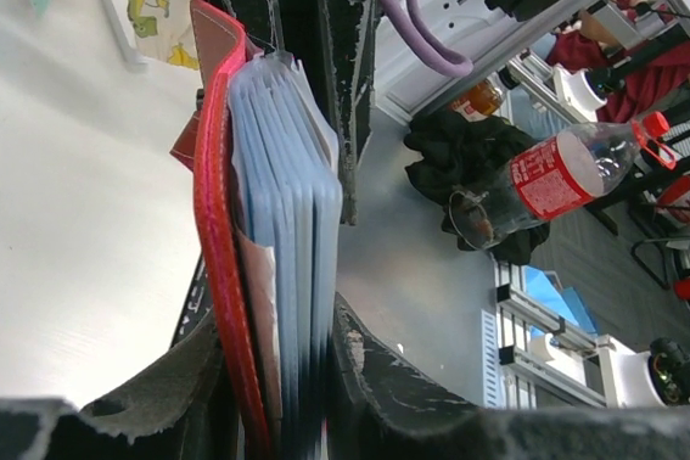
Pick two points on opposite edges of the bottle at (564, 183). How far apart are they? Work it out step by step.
Physical span ≈ 10.2 cm
Endpoints: (545, 140), (575, 208)
Span in the image = √((575 − 545)² + (208 − 140)²) = 74 px
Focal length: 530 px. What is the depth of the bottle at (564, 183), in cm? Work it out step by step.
Depth = focal length × physical span / span in the image = 530 × 10.2 / 74 = 73.1 cm
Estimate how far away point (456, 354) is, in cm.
76.4
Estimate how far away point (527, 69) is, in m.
1.352
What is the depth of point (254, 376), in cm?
9.3
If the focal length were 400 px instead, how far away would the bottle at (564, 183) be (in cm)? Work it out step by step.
Depth = focal length × physical span / span in the image = 400 × 10.2 / 74 = 55.1 cm
